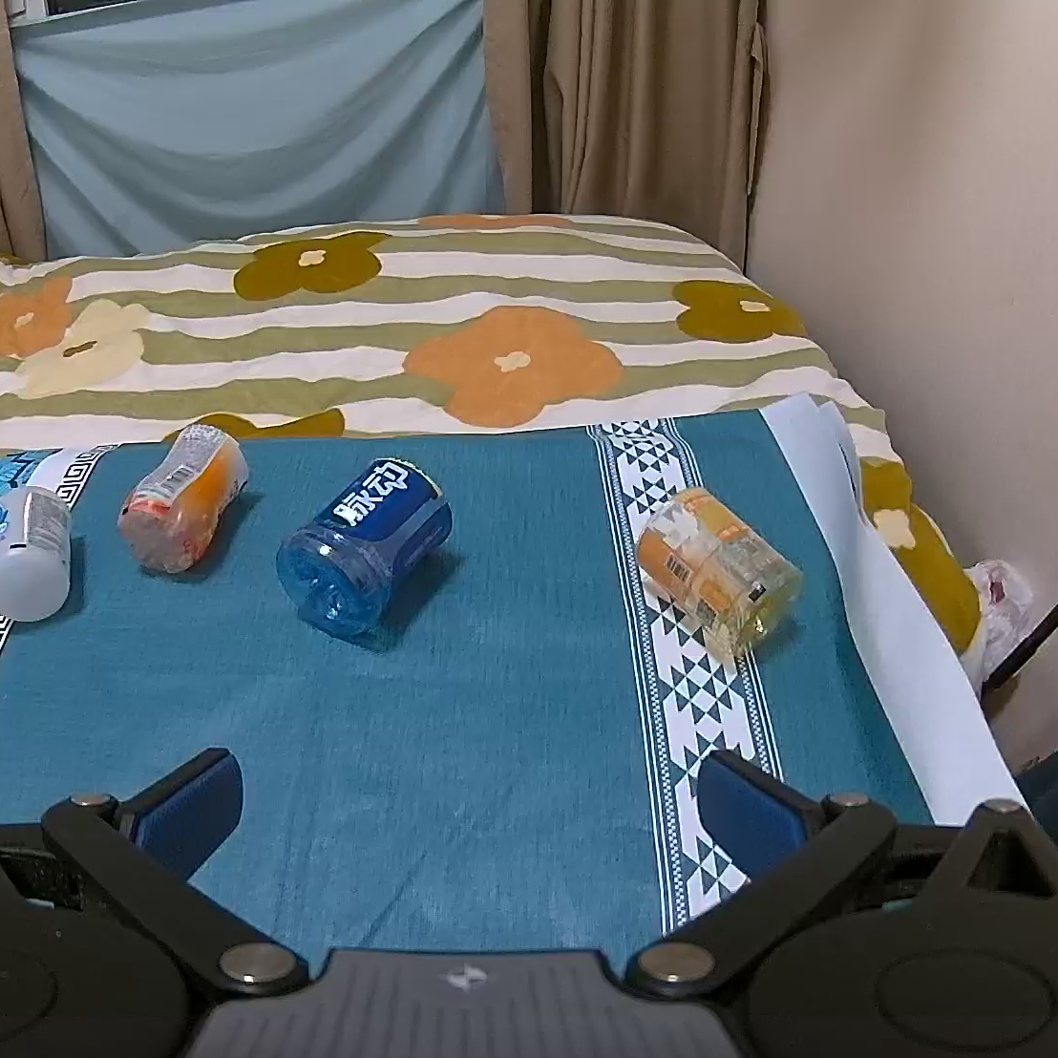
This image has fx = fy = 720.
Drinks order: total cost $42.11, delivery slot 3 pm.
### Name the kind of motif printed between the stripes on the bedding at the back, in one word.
Flowers

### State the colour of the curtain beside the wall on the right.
Brown

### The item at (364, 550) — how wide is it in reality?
Approx. 0.057 metres

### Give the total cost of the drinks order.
The total cost of the drinks order is $42.11.

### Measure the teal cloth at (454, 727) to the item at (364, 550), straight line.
Approx. 0.100 metres

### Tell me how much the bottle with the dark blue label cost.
The photo doesn't show what that bottle cost, so I can't tell.

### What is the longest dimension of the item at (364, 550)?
Approx. 0.107 metres

